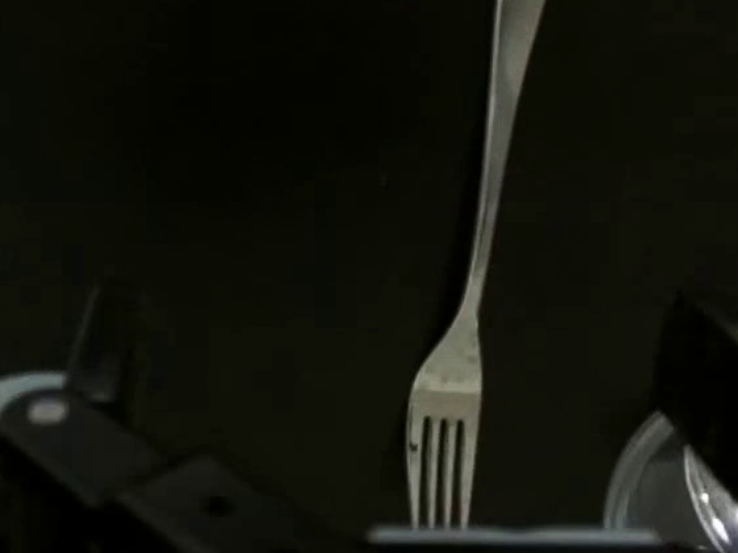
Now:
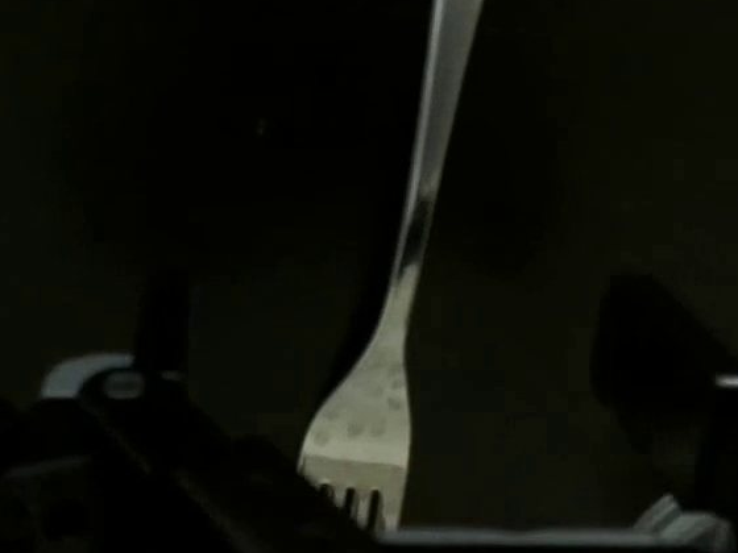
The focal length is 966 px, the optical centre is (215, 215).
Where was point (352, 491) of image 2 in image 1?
[444, 421]
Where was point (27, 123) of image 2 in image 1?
[237, 183]
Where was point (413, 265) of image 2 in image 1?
[482, 264]
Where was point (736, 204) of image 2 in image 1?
[682, 222]
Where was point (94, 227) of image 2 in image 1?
[277, 248]
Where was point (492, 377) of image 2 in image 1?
[534, 340]
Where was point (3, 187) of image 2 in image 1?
[221, 224]
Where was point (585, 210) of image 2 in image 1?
[588, 228]
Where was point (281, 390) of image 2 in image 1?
[397, 353]
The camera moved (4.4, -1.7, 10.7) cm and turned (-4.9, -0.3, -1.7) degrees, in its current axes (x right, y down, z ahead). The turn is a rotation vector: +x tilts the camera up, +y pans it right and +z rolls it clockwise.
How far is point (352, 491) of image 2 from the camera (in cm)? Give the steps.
Same point in image 1: (444, 421)
Lens distortion: small
Corrected for the turn = (444, 421) rotated by (4.9, 0.3, 1.7) degrees = (441, 343)
Parallax in y = 343 - 491 = -148 px
Pixels from centre = 343 - 215 = 128 px
Depth = (focal length * move down - pixels from centre * move ahead) / parallax = (966 * (-1.7) - 128 * 10.7) / (-148) = (-1642.2 - 1369.6) / (-148) = -3011.8 / (-148) = 20.4 cm
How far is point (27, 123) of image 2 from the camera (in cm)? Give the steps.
Same point in image 1: (237, 183)
Lens distortion: small
Corrected for the turn = (237, 183) rotated by (4.9, 0.3, 1.7) degrees = (244, 101)
Parallax in x = 244 - 27 = 217 px
Pixels from centre = 244 - 215 = 29 px
Depth = (focal length * move right - pixels from centre * move ahead) / parallax = (966 * 4.4 - 29 * 10.7) / 217 = (4250.4 - 310.3) / 217 = 3940.1 / 217 = 18.2 cm
